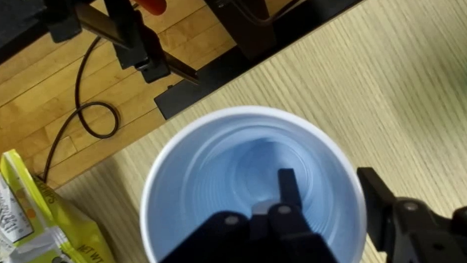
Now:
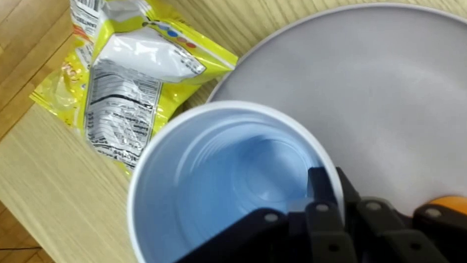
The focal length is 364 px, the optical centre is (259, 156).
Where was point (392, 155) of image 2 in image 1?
out of view
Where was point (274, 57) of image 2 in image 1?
out of view
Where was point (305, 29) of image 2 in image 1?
hidden
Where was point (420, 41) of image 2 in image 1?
out of view
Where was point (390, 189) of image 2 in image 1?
out of view
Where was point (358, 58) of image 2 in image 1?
out of view
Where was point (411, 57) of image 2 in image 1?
out of view
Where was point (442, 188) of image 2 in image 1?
out of view
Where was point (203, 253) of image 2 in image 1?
on the gripper
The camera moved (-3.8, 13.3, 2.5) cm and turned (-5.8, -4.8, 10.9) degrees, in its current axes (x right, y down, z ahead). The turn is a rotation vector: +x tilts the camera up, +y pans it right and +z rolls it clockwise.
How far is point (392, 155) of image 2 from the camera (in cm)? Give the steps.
Same point in image 1: out of view, so can't triangulate
Depth by eye ≈ 25.8 cm
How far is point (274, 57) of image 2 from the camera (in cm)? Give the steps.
Same point in image 1: out of view, so can't triangulate
Depth by eye ≈ 25.9 cm
